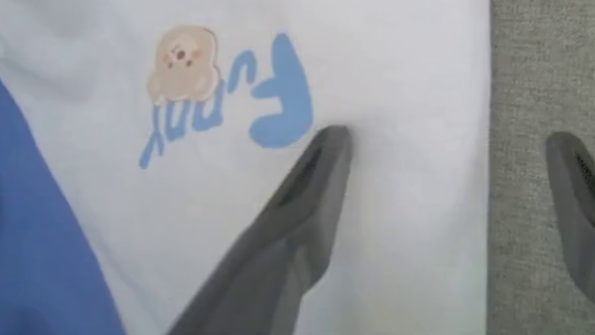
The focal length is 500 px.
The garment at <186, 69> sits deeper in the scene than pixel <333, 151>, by 0.034 meters.
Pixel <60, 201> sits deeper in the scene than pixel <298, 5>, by 0.040 meters.
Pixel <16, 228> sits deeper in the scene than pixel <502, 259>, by 0.041 meters.
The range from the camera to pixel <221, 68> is 0.129 meters.
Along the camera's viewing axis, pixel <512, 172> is 0.121 meters out.
